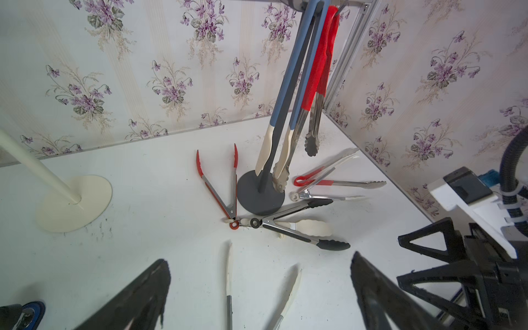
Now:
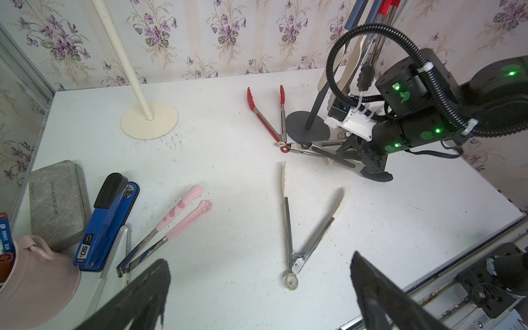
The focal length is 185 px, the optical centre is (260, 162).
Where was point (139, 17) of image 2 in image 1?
[62, 88]
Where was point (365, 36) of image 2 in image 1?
[292, 131]
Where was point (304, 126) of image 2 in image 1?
[257, 189]
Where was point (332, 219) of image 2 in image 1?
[281, 317]
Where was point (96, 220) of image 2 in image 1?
out of view
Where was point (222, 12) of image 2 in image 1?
[164, 75]
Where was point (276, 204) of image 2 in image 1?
[218, 303]
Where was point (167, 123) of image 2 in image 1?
[97, 205]
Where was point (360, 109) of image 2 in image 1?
moved
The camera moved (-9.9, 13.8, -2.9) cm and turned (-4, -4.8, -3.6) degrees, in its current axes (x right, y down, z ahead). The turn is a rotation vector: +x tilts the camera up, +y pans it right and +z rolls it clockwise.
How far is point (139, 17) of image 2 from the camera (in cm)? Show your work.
Same point in image 1: (62, 88)
Lens distortion: small, but non-square pixels can throw off triangulation
Depth by eye ≈ 48.6 cm
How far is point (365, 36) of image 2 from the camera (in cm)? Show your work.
Same point in image 1: (292, 131)
Lens distortion: small, but non-square pixels can throw off triangulation
Depth by eye ≈ 31.5 cm
